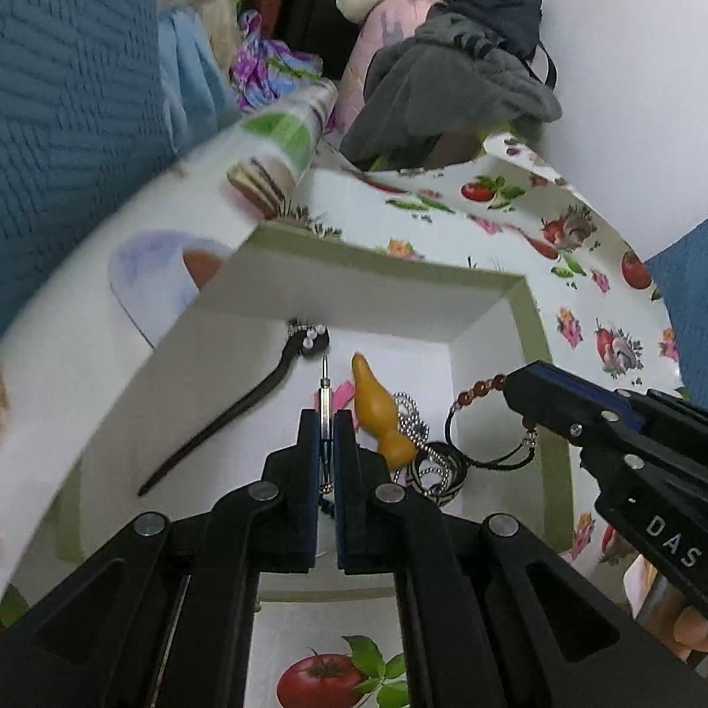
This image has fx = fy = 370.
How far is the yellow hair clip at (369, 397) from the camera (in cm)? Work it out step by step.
Actual span ≈ 8.6 cm
Edge pixels: (352, 357), (401, 468)
Span in the image = √((401 − 352)² + (468 − 357)²) = 121 px
Distance = focal length × actual span / span in the image = 370 × 8.6 / 121 = 26.3 cm
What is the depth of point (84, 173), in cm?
18.0
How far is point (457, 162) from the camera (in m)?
0.71
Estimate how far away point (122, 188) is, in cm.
24.0
